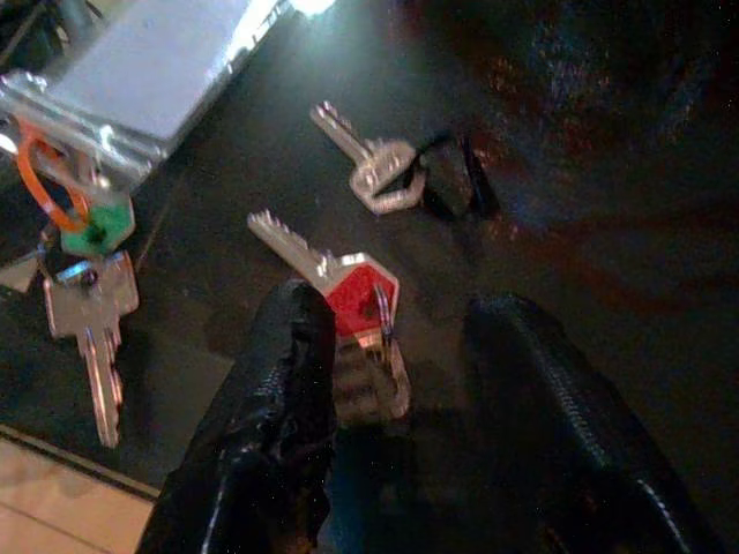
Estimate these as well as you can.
real distance the black fob at (479, 180) to the point at (210, 147) (inches) = 3
farther of the black fob at (479, 180) and the point at (128, 23) = point at (128, 23)
distance to the point at (231, 181) minus distance to the point at (345, 323) (inches) = 1
more distant: the point at (99, 369) or the point at (210, 147) = point at (210, 147)
the point at (188, 188) range from camera (inches) = 6
